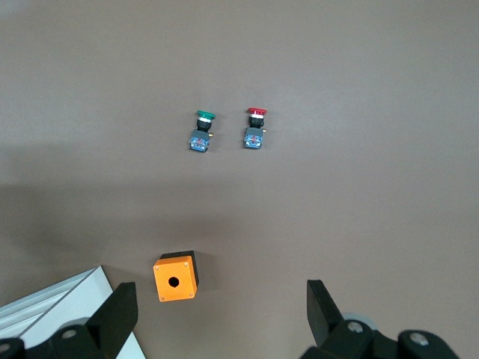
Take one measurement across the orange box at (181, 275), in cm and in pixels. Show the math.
Real span: about 8.4 cm
Endpoints: (155, 279), (197, 273)
Span in the image = sqrt((197 - 155)^2 + (279 - 273)^2) = 42 px
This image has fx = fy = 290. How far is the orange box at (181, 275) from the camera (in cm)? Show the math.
Distance from the camera = focal length * real span / span in the image = 290 * 8.4 / 42 = 58.0 cm
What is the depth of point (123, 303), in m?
0.13
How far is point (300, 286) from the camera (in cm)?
64.0
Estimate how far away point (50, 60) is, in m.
0.59
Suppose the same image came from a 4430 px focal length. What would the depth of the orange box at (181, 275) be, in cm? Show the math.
Distance from the camera = focal length * real span / span in the image = 4430 * 8.4 / 42 = 886.0 cm
